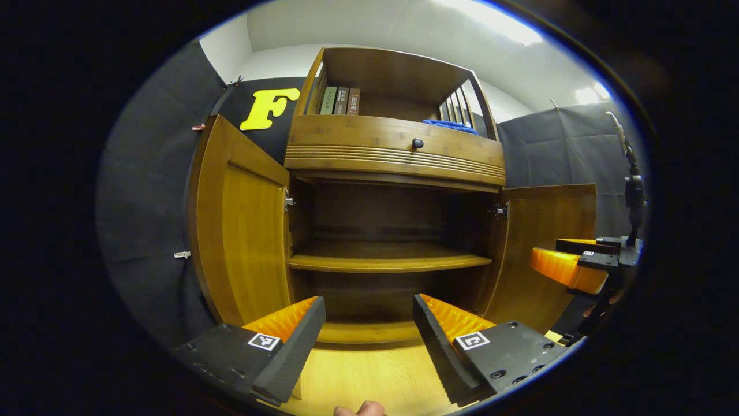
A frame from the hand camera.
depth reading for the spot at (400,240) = 754 mm
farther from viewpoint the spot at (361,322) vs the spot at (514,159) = the spot at (514,159)
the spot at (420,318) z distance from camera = 117 mm
